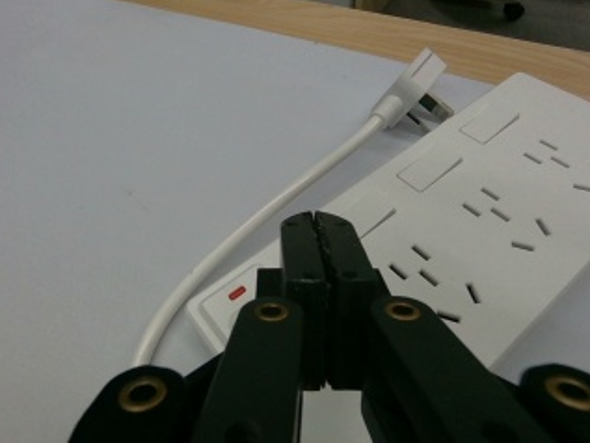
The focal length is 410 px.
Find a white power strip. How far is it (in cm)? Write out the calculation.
Pixel: (499, 220)
Opposite edges: (441, 125), (582, 266)
Apparent span = √((582 - 441)² + (266 - 125)²) = 199 px
Physical span ≈ 8.5 cm
Depth = focal length · physical span / apparent span = 410 · 8.5 / 199 = 17.5 cm
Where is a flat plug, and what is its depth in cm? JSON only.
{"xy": [419, 80], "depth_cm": 20.5}
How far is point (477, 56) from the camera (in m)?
0.305
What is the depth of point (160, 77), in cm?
28.5
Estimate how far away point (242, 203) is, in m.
0.209
